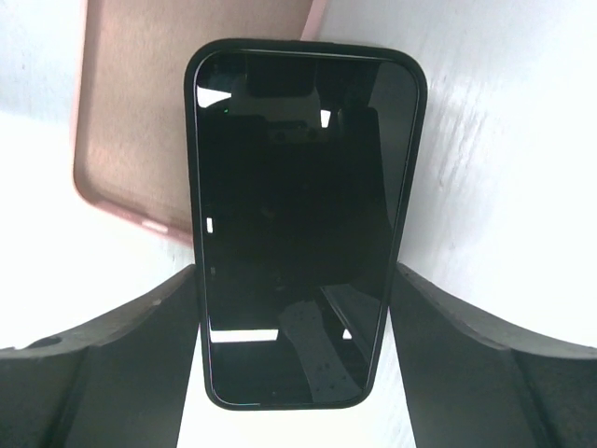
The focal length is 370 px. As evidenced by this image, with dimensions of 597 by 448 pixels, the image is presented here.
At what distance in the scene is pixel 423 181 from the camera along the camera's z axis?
0.141 metres

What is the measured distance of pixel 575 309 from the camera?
0.155 meters

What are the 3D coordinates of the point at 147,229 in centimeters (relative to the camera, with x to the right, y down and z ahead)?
(-6.8, 0.0, 16.4)

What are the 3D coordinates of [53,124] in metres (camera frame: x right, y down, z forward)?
(-0.102, -0.043, 0.149)

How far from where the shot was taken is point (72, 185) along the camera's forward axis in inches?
6.26

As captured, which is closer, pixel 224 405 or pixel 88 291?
pixel 224 405

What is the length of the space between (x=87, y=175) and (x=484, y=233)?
0.167 metres

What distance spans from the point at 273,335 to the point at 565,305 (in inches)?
4.94

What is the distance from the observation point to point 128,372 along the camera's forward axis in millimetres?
82

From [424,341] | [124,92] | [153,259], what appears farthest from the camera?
[153,259]

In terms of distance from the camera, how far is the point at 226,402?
0.158m

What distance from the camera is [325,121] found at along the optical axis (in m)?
0.121

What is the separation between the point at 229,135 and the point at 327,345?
93 mm

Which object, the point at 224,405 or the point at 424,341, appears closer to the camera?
the point at 424,341

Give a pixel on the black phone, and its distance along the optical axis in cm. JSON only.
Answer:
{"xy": [303, 224], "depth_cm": 13.3}

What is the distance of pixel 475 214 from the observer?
5.68 inches

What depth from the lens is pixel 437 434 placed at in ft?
0.310

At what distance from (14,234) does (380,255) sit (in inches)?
6.73
